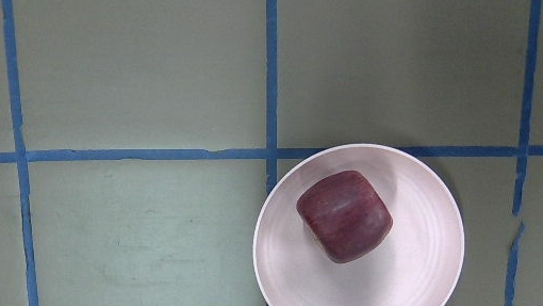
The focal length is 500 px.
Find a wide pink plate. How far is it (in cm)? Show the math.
Pixel: (365, 303)
Endpoints: (253, 247), (463, 247)
Size in the image = 463 - 253 = 210 px
Physical size ≈ 19.4 cm
Distance = focal length × physical size / size in the image = 500 × 19.4 / 210 = 46.2 cm
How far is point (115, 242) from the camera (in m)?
0.49
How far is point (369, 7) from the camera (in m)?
0.45
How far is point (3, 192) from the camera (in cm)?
47.7
